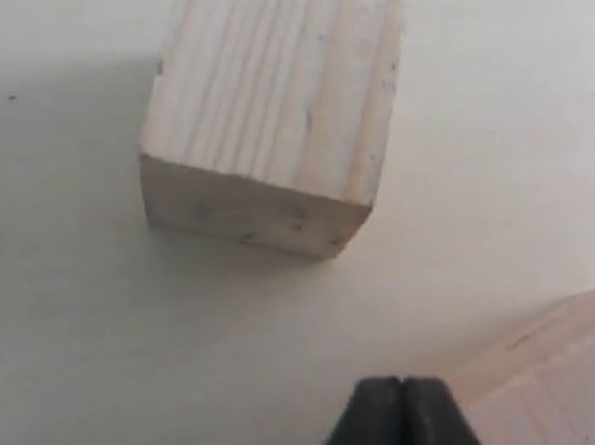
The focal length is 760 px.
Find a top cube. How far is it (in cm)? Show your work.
Pixel: (264, 140)
Endpoints: (155, 79), (386, 130)
Span in the image = √((386 − 155)² + (130 − 79)²) = 237 px
Real span ≈ 4.8 cm
Distance from the camera = focal length × real span ÷ span in the image = 760 × 4.8 ÷ 237 = 15.4 cm
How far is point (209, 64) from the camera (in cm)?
15.8
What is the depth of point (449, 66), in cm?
23.1
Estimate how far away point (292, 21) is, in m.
0.17
